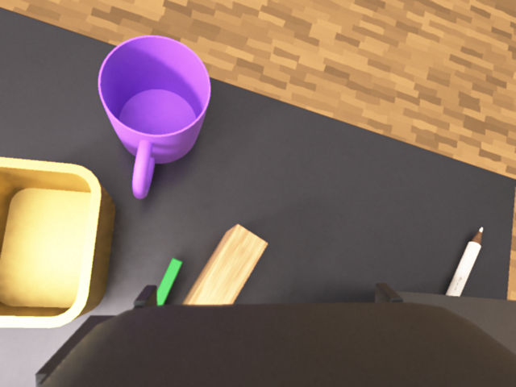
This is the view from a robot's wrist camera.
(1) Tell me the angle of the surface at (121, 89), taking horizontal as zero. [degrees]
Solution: 87
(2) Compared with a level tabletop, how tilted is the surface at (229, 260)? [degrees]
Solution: 0
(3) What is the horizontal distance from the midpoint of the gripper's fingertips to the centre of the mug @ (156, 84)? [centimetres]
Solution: 16.0
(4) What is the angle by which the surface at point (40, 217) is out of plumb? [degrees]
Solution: 90
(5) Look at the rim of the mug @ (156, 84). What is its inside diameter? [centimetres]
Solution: 7.8
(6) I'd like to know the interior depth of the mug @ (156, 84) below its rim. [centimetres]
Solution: 8.3
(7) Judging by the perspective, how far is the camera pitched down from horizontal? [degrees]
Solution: 73
